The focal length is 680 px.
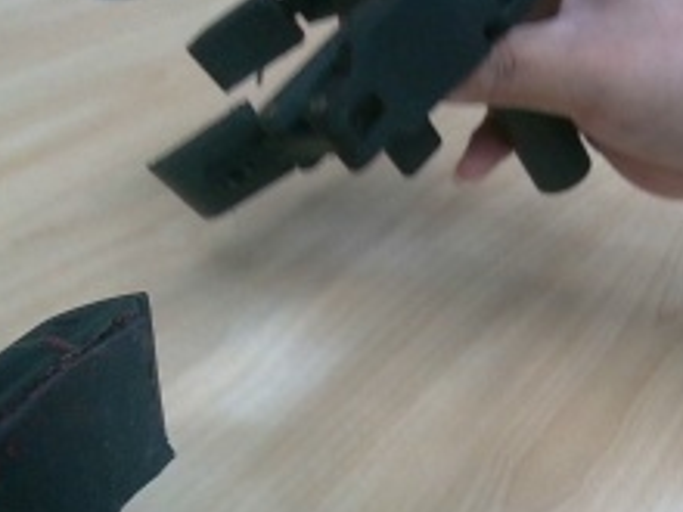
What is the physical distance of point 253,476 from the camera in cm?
23.2

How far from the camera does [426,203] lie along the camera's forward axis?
332 mm

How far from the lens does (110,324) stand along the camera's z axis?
83 millimetres

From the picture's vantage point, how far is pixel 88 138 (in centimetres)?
34.8

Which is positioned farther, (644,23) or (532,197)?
(532,197)

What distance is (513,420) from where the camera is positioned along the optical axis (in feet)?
0.825

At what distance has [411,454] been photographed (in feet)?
0.788

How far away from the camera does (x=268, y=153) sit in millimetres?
204

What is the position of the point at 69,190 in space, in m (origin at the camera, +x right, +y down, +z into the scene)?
(-0.121, -0.029, 0.322)

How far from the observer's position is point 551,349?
0.276 m

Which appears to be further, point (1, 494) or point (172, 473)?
point (172, 473)

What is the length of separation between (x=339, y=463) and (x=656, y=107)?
0.157m

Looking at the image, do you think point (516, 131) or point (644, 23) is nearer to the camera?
point (644, 23)

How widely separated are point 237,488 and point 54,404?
0.170 meters

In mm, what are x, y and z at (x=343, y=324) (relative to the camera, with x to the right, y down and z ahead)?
(1, 28, 279)

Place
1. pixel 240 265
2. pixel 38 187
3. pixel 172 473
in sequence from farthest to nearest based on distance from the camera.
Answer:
pixel 38 187 > pixel 240 265 > pixel 172 473

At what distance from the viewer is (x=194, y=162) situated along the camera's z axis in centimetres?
20.5

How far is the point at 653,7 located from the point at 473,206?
149mm

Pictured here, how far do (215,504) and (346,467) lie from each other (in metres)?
0.045

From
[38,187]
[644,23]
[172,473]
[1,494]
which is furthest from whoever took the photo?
[38,187]

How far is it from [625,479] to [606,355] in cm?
5.7

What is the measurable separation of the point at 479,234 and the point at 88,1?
11.12 inches

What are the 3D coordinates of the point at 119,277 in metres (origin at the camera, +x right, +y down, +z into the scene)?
(-0.090, 0.010, 0.289)
